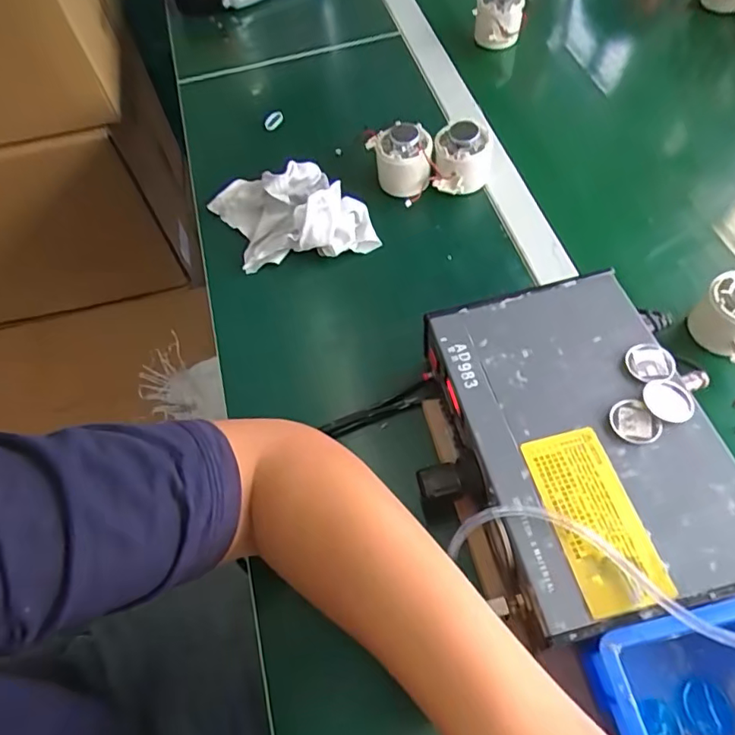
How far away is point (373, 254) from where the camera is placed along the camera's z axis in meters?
0.531

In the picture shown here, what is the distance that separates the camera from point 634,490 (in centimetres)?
33.4

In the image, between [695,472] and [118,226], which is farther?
[118,226]

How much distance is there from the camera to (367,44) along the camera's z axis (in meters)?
0.697

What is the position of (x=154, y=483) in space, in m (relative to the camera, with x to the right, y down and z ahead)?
(-0.113, 0.062, 0.286)

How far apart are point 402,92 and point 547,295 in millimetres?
575

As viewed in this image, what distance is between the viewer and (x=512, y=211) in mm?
718

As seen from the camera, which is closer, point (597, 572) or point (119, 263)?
point (597, 572)

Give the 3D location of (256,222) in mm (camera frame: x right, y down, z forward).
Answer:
(-114, -149, 553)

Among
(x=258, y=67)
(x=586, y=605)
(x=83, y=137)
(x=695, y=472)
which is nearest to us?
(x=586, y=605)

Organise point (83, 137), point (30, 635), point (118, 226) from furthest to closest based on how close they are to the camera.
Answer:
point (118, 226) → point (83, 137) → point (30, 635)

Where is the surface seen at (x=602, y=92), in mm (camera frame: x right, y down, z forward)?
(773, -905, 1768)

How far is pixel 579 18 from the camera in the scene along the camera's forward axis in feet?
4.734

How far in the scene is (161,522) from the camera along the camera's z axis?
27.8 centimetres

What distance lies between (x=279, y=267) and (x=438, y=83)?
0.571 meters

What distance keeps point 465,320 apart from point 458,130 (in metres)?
0.217

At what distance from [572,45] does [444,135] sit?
1.317 metres

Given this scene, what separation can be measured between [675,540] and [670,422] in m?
0.075

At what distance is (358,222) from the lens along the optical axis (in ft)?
1.738

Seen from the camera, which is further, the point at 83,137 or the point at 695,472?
the point at 83,137

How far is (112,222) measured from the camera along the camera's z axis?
0.909m

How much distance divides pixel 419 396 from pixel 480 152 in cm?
25.1

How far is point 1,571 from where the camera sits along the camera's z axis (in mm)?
229
